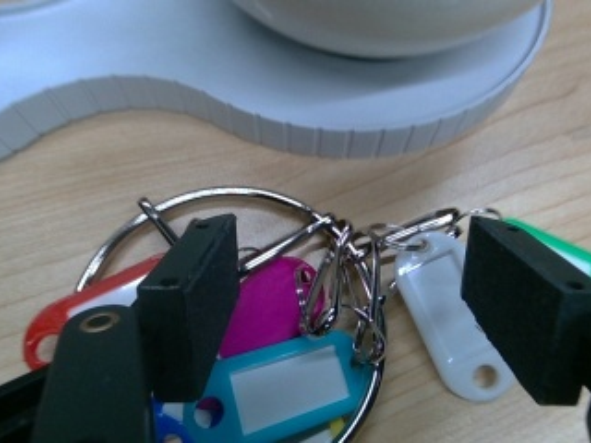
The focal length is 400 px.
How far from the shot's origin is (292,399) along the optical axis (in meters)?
0.098

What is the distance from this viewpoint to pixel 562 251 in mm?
118

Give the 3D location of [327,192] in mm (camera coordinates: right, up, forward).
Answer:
(11, 9, 132)

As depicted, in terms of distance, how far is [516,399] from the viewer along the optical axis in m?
0.107

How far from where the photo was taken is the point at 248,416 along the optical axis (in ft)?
0.313

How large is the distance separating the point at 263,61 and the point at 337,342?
9.4 centimetres

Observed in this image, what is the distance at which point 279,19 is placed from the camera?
10.7 centimetres

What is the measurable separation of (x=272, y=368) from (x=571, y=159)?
0.412 feet

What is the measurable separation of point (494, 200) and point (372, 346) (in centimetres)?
6.5

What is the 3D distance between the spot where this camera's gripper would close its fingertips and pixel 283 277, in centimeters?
2.0

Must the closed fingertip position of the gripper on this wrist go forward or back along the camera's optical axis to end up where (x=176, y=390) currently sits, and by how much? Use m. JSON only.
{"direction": "back", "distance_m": 0.046}

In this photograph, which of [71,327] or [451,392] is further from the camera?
[451,392]

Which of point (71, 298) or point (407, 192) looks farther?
point (407, 192)

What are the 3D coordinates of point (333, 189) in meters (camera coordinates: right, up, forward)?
(0.013, 0.011, 0.133)

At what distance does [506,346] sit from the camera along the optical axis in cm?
7.5

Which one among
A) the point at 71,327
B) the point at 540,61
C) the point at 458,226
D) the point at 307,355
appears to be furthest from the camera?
the point at 540,61

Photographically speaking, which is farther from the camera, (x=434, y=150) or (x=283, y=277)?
(x=434, y=150)

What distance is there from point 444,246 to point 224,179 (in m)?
0.074

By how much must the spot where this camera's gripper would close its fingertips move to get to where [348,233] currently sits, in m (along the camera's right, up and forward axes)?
(0.001, 0.004, 0.010)

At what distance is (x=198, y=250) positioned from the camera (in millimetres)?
76

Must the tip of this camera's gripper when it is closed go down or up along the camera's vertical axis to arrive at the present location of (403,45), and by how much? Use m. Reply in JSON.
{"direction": "up", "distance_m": 0.054}

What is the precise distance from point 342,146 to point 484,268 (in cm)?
6.5

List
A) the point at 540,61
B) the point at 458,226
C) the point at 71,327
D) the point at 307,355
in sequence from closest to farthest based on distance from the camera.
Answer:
the point at 71,327
the point at 307,355
the point at 458,226
the point at 540,61

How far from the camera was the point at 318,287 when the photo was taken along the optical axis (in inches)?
4.42

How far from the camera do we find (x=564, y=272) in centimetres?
6.5

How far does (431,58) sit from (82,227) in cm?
12.9

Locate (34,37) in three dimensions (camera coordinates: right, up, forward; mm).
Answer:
(-90, 64, 142)
